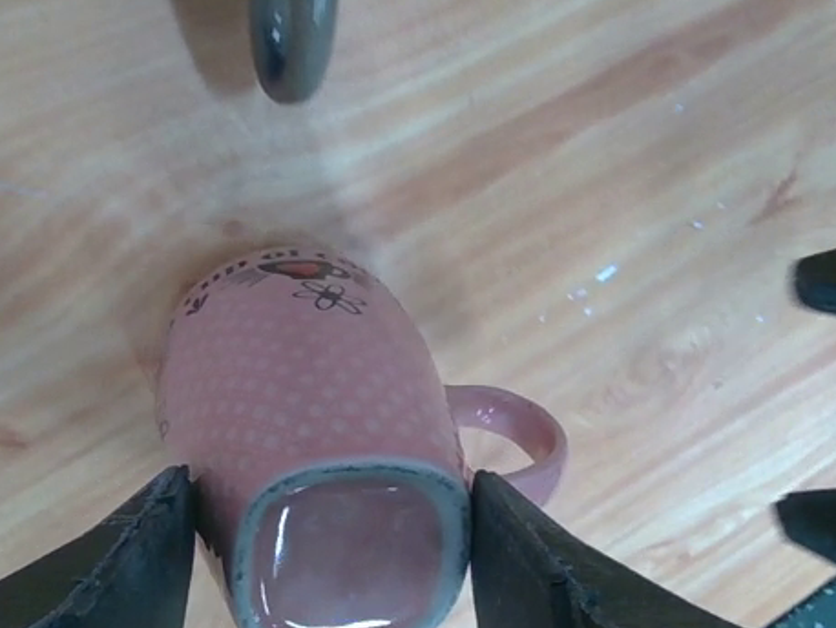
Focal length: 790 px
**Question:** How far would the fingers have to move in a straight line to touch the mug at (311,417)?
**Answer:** ~1.7 centimeters.

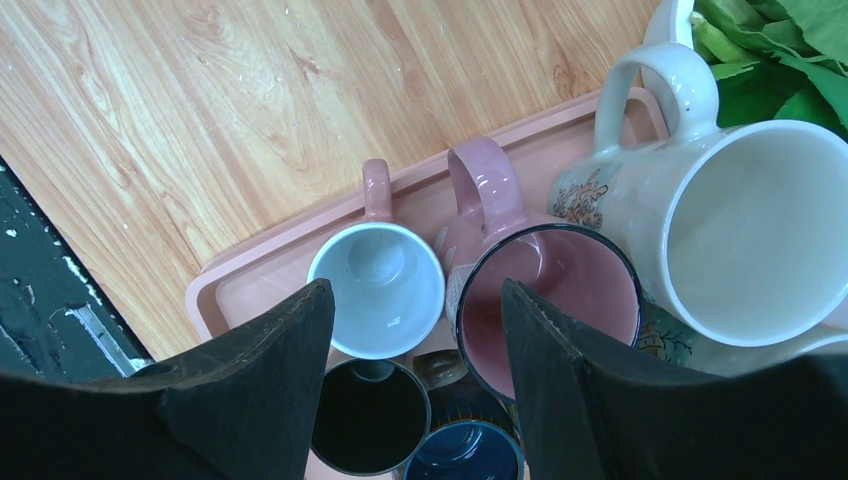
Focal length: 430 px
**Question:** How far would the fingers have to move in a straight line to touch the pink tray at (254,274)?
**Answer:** ~17.8 centimeters.

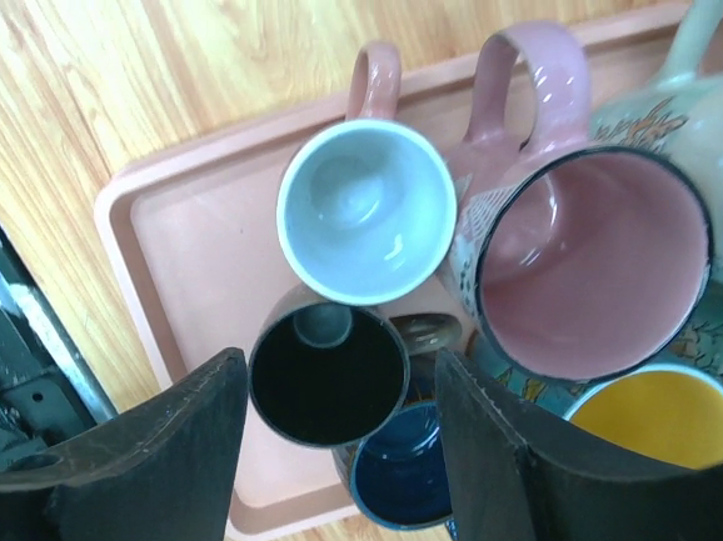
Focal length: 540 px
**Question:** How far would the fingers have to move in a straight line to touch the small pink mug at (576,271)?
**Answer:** ~16.5 centimeters.

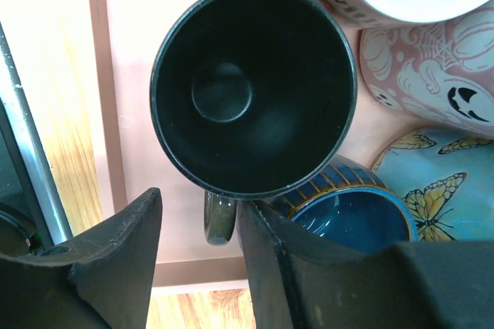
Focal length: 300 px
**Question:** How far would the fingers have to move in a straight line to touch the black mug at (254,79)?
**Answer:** ~7.0 centimeters.

